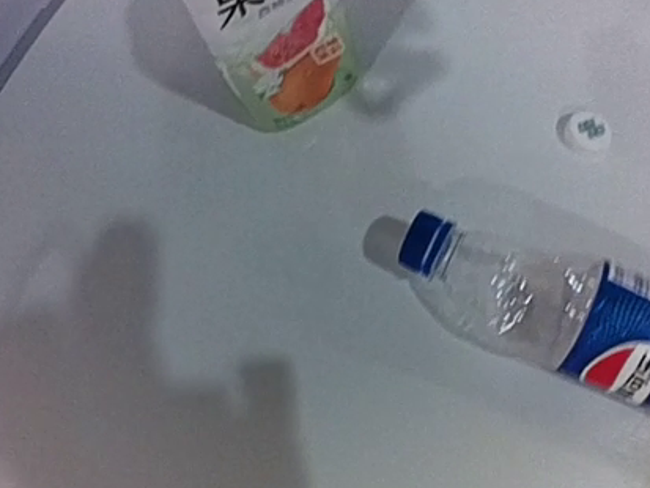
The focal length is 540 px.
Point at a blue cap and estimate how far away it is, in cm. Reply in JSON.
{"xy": [427, 240], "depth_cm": 25.5}
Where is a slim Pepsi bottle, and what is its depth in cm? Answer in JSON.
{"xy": [586, 336], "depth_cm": 22.3}
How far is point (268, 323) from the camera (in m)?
0.301
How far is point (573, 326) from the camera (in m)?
0.225
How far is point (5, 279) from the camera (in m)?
0.339
